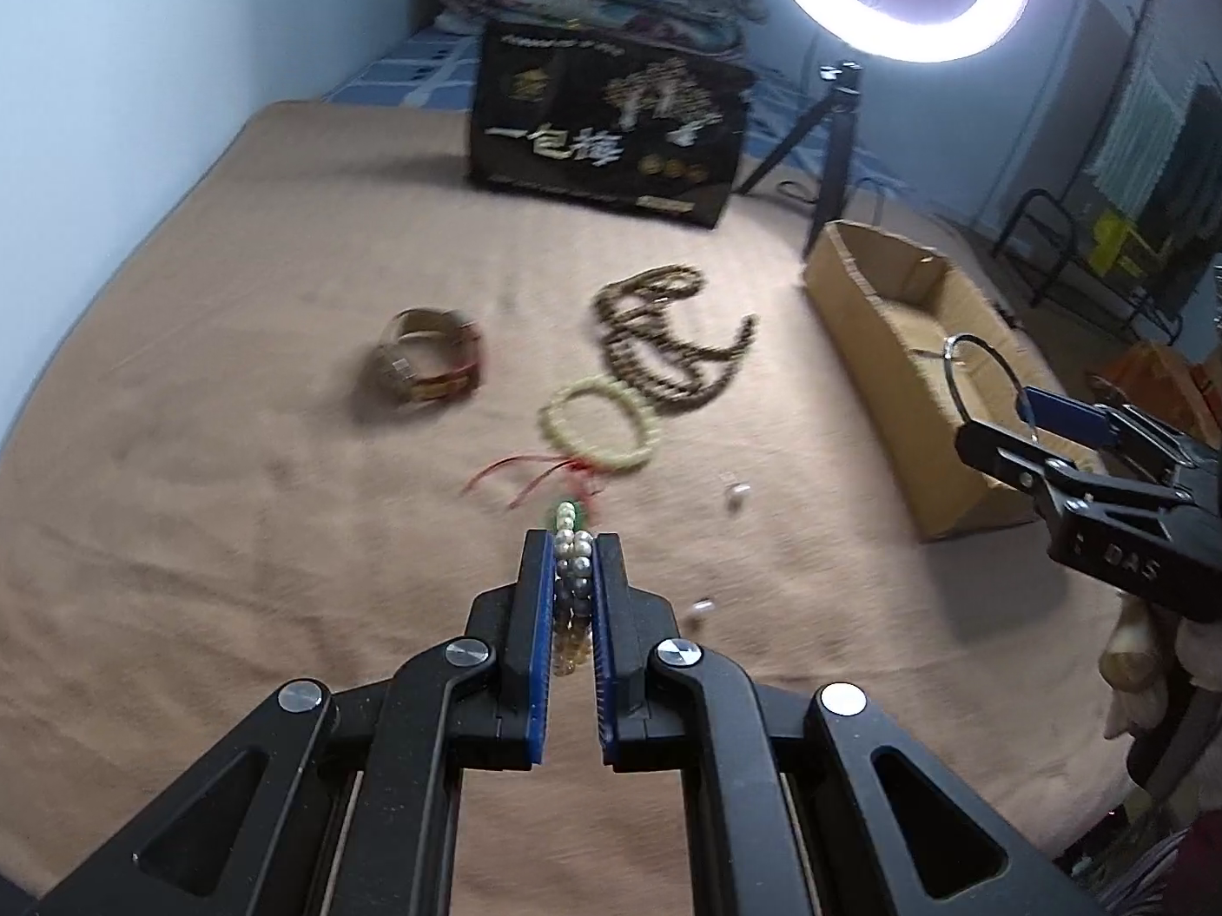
<question>For a two-finger grasp, how wide is the brown-strapped watch at (418, 320)? Answer in a sentence.</question>
<answer>My estimate is 5.7 cm.</answer>
